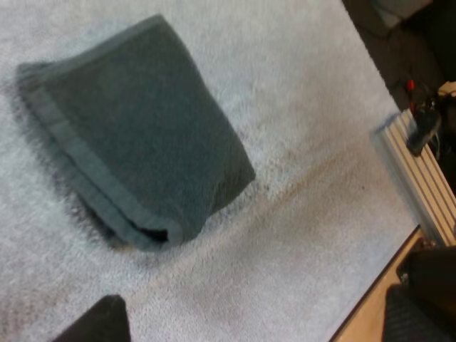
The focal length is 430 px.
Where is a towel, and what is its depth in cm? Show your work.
Location: (151, 153)
Edge pixels: (89, 51), (197, 234)
Span in the image = sqrt((197 - 89)**2 + (234 - 51)**2) = 212 px
Physical span ~ 16.1 cm
Distance = focal length * physical span / span in the image = 430 * 16.1 / 212 = 32.7 cm
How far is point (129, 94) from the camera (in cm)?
33.6
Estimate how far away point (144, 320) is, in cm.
28.9
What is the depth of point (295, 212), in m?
0.415
